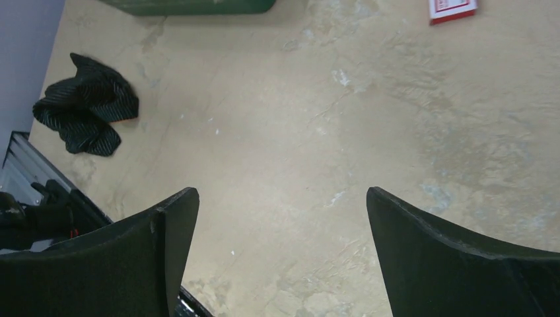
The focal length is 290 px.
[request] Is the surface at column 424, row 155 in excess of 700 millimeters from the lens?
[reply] no
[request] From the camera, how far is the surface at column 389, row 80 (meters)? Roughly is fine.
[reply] 0.30 meters.
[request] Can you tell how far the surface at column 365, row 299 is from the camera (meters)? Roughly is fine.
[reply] Around 0.31 meters.
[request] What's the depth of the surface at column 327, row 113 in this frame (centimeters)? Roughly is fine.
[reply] Estimated at 33 centimeters.
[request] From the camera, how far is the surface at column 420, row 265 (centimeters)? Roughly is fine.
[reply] I'd estimate 9 centimeters.
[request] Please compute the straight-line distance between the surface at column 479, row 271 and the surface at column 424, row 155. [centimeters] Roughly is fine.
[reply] roughly 24 centimeters
